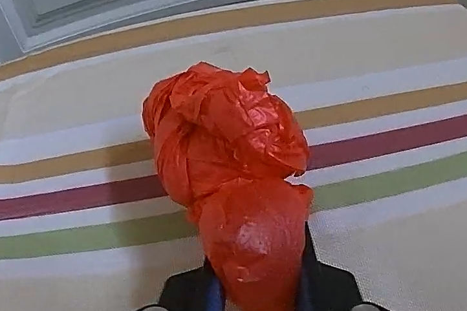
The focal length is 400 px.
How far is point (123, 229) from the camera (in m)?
0.142
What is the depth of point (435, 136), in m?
0.159
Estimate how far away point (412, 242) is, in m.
0.129
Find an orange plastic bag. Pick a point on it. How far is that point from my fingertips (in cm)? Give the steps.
Where the fingertips would meet: at (258, 245), depth ≈ 13.1 cm
Orange plastic bag: at (229, 143), depth ≈ 11.2 cm
Ahead = object depth - fingertip depth = 11.2 - 13.1 = -1.9 cm
Right of the fingertips ≈ -0.8 cm
Down from the fingertips ≈ -3.4 cm
Total distance = sqrt(ahead^2 + right^2 + down^2) = sqrt((-1.9)^2 + (-0.8)^2 + (-3.4)^2) = 4.0 cm
